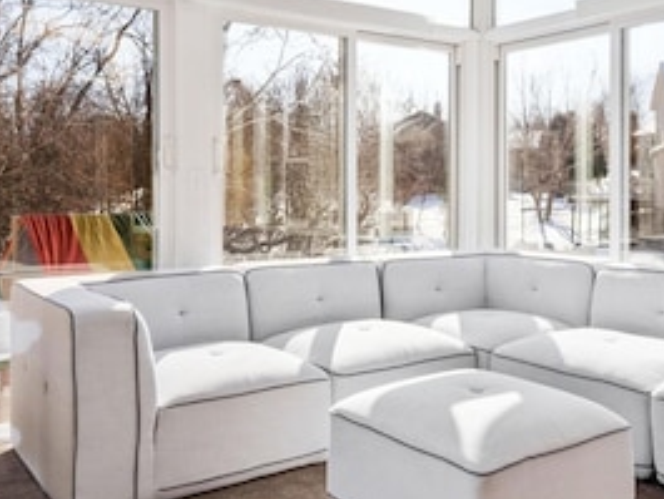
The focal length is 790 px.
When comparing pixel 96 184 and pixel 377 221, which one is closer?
pixel 96 184

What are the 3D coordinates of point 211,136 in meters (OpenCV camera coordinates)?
(-0.62, -0.59, 4.13)

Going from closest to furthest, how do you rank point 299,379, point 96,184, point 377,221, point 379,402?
point 379,402
point 299,379
point 96,184
point 377,221

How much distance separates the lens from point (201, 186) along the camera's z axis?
4.12m

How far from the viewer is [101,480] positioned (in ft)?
9.10

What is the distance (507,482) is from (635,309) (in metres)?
1.84

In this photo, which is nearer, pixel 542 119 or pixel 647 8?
pixel 647 8

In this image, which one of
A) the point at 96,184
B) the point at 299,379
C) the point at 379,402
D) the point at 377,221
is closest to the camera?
the point at 379,402

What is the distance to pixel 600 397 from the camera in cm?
320

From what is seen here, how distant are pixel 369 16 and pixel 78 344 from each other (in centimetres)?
275

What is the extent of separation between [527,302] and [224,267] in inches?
66.0

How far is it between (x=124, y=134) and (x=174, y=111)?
27 cm

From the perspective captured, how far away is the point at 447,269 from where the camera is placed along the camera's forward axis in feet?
15.0

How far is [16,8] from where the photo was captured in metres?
3.62

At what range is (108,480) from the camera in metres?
2.79

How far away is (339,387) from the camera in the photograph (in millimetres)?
3398

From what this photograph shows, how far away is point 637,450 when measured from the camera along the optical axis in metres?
3.05

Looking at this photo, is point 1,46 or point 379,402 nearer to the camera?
point 379,402

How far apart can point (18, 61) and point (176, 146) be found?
2.71ft

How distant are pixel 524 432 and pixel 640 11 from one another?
282 cm

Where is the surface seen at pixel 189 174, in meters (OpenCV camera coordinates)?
(-0.72, -0.39, 4.08)

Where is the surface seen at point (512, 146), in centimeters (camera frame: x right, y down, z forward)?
(120, -69, 518)

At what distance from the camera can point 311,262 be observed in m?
4.23
